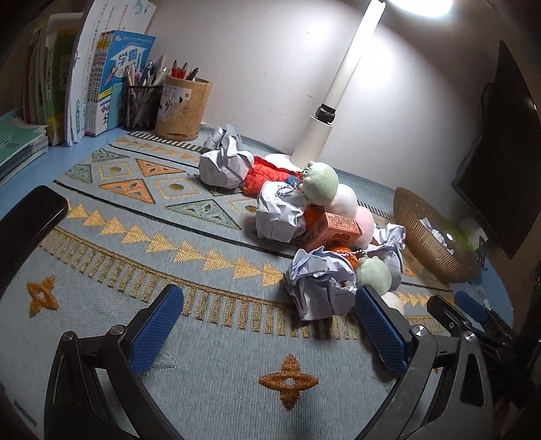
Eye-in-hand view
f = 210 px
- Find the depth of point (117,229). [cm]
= 15.6
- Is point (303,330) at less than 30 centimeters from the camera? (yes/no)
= Yes
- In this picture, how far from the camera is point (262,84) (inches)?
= 13.7
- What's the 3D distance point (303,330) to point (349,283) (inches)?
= 2.1
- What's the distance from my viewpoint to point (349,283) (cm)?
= 14.9
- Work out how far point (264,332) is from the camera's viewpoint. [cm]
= 14.1
